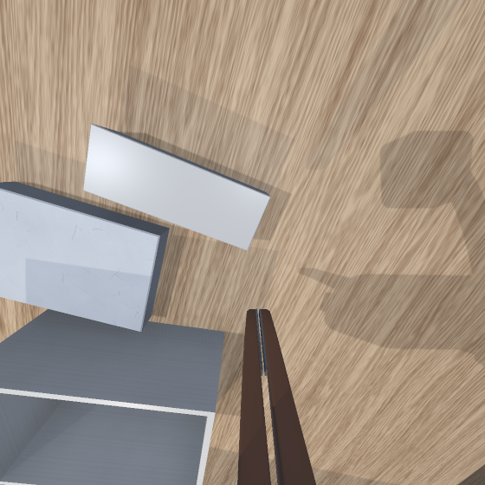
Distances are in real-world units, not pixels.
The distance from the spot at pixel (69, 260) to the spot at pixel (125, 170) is 7.6 centimetres.
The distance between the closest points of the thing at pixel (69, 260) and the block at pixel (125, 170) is 1.3 centimetres.
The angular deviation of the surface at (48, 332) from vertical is 0°.
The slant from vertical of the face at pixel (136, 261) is 90°.
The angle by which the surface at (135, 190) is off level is 0°.
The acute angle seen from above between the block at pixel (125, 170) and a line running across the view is 21°.
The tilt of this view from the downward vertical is 20°.
